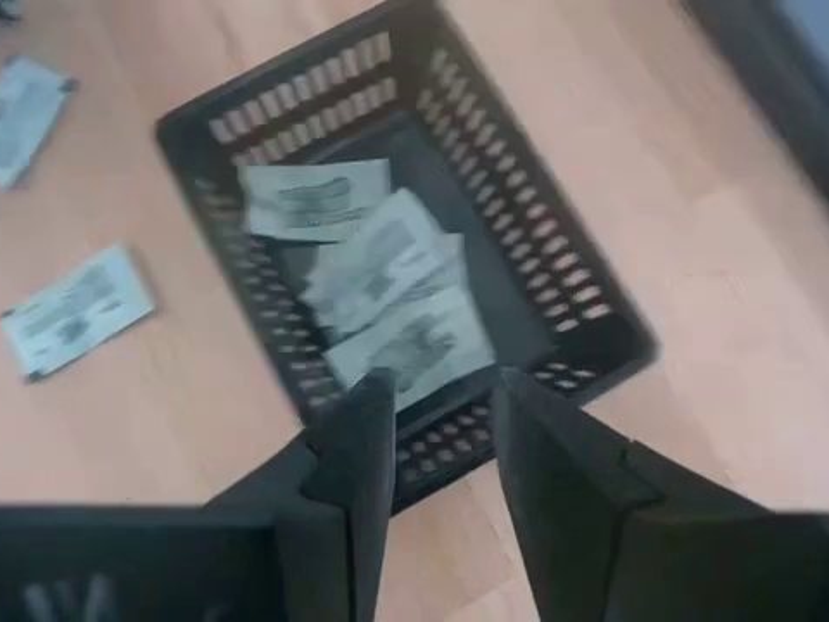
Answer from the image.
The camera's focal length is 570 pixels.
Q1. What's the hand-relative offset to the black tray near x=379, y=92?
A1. left by 14 millimetres / up by 58 millimetres / forward by 156 millimetres

